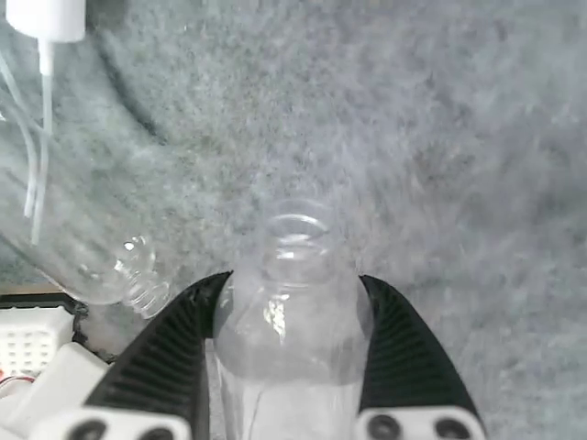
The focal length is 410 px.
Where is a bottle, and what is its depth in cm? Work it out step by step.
Pixel: (294, 315)
Edge pixels: (215, 319), (372, 319)
Apparent span = 372 - 215 = 157 px
Physical span ≈ 4.3 cm
Distance = focal length · physical span / apparent span = 410 · 4.3 / 157 = 11.2 cm
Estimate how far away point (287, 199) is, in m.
0.179
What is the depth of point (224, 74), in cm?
15.8
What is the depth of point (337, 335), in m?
0.110
